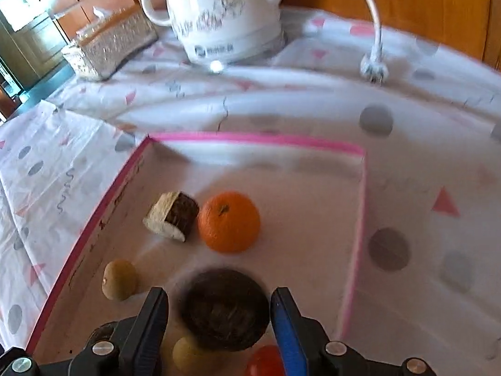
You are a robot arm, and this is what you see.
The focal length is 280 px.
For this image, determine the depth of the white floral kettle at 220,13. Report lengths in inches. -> Around 10.8 in.
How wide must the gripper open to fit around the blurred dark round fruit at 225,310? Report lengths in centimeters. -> Around 3.6 cm.
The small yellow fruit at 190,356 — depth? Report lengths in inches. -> Around 5.4 in.
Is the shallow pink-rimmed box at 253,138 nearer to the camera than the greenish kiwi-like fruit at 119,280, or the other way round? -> The greenish kiwi-like fruit.
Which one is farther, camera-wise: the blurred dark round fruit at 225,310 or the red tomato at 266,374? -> The red tomato.
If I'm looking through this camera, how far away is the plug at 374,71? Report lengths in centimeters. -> Around 23.6 cm.
